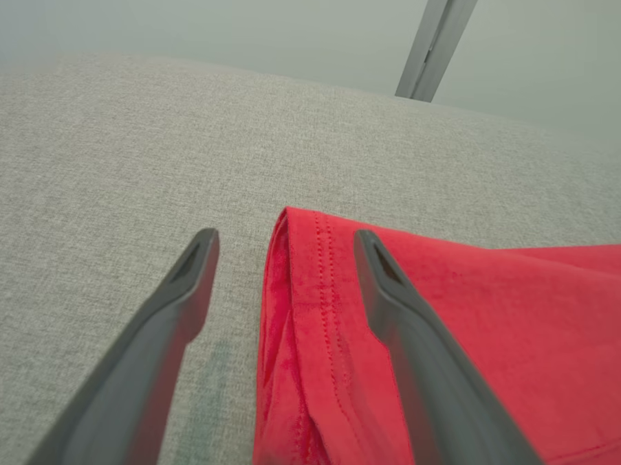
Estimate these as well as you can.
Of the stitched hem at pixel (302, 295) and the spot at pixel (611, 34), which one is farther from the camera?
Looks like the spot at pixel (611, 34).
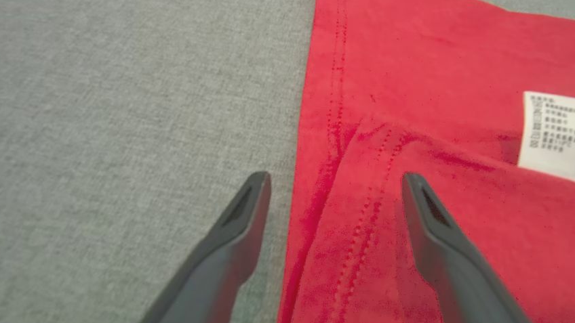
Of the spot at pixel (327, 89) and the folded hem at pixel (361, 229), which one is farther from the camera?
Looks like the spot at pixel (327, 89).
